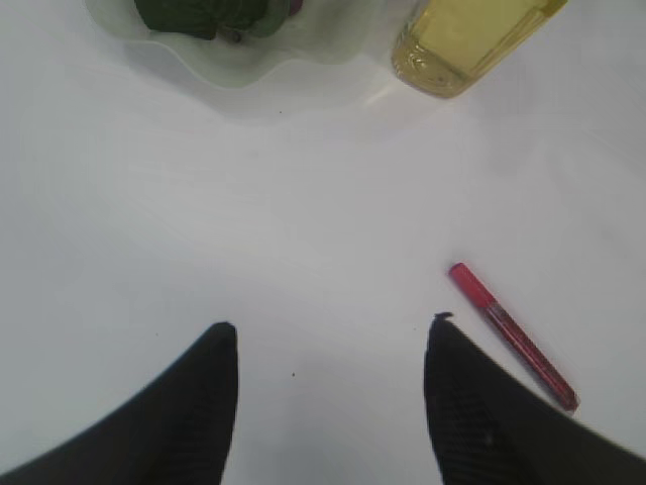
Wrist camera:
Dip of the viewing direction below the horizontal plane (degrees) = 80°
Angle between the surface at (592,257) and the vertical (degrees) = 90°
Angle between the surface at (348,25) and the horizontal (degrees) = 54°
